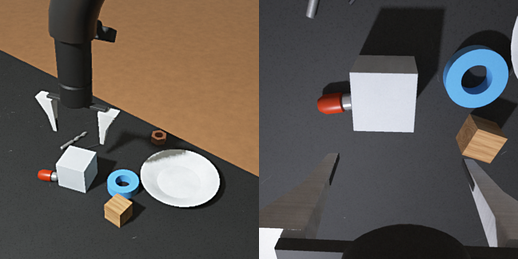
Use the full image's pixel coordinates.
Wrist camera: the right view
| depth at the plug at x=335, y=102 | 27.3 cm |
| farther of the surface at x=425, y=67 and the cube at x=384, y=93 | the surface at x=425, y=67 |
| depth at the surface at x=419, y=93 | 28.7 cm |
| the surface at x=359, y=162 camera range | 34.2 cm |
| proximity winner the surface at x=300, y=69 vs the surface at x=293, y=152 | the surface at x=300, y=69 |
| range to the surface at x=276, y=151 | 33.7 cm |
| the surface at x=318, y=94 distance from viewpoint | 29.2 cm |
